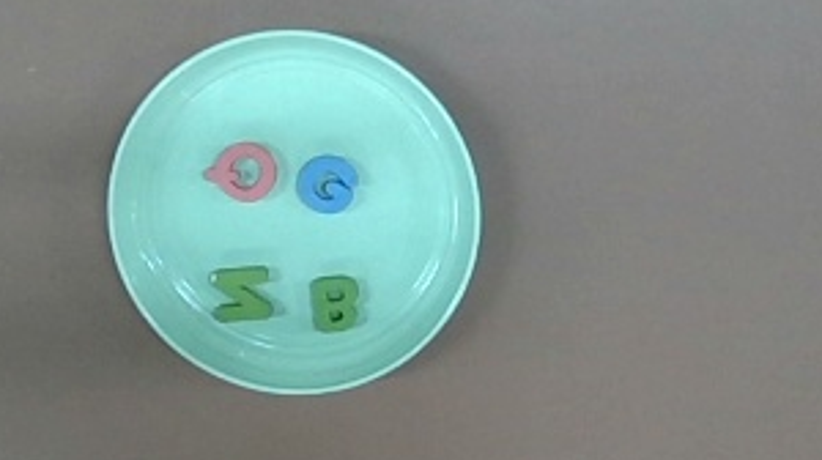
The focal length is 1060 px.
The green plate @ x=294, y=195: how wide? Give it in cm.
19.7 centimeters
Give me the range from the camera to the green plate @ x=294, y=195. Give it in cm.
58.5 centimeters
